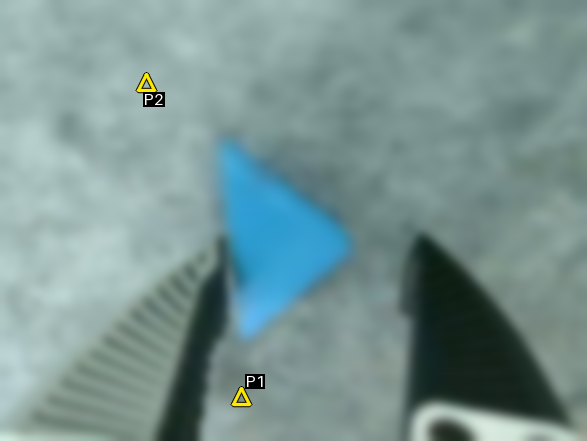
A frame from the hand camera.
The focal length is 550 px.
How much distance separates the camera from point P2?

0.10 metres

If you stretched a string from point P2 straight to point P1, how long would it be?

0.08 metres

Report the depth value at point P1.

0.14 metres

